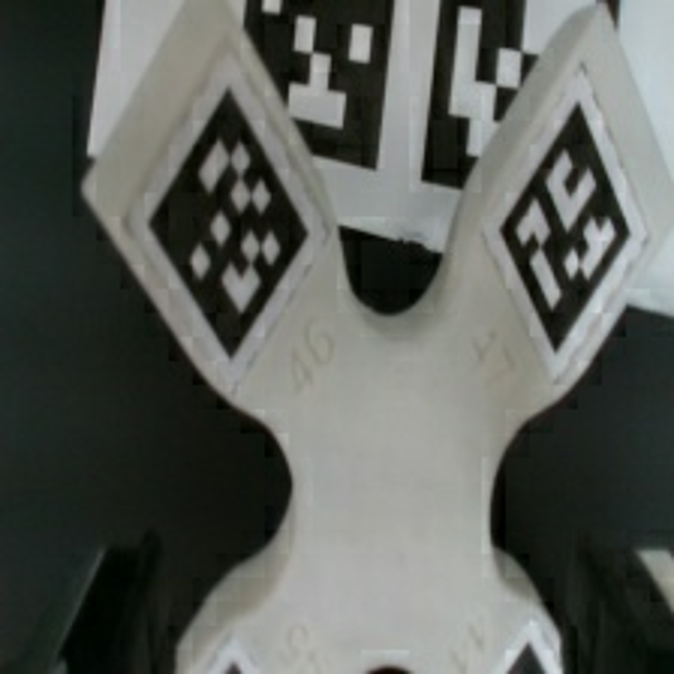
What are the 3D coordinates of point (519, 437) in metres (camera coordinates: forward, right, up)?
(0.131, 0.049, -0.016)

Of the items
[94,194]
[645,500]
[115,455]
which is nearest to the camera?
[94,194]

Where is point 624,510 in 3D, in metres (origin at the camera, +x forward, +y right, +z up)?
(0.124, 0.074, -0.026)

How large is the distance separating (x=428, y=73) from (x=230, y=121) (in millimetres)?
76

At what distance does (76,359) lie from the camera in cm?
15.9

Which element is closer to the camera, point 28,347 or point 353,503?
point 353,503

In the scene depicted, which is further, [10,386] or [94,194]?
[10,386]

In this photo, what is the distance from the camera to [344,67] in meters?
0.144

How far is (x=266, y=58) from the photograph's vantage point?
14.9 cm

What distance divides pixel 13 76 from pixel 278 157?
140 millimetres

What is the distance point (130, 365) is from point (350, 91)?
8.6 centimetres

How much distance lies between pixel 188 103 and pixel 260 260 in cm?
1.9

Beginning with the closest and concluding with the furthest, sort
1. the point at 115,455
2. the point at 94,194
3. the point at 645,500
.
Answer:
the point at 94,194, the point at 645,500, the point at 115,455

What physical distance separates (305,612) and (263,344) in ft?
0.112

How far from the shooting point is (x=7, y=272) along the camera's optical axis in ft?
0.542

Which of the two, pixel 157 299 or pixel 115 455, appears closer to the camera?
pixel 157 299

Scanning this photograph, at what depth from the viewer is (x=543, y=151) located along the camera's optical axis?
0.083m

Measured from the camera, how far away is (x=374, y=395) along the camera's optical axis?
8.9 centimetres

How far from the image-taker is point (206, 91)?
80 mm

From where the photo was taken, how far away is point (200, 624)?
10.5 centimetres

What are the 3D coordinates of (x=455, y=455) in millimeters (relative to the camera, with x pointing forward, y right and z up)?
(92, 22, -14)

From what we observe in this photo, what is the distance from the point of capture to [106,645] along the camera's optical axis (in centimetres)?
6.7

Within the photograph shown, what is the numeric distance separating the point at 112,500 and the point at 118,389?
2.0cm
